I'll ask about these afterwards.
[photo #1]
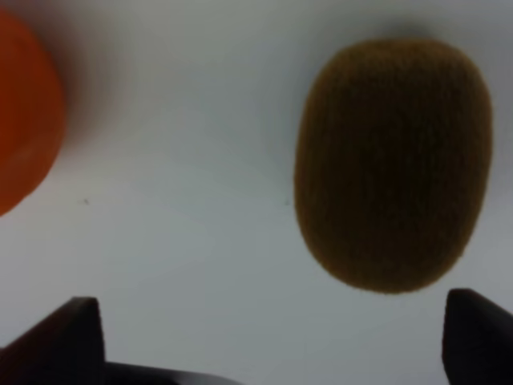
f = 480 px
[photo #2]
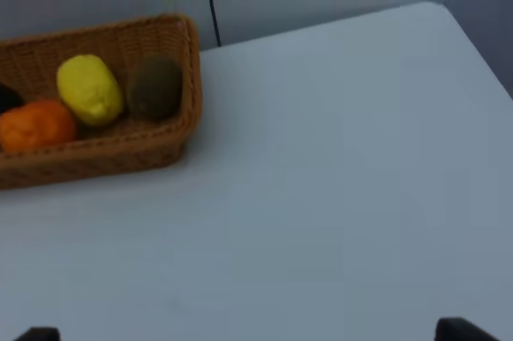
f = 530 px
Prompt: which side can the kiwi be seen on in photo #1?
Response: right

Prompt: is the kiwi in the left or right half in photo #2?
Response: left

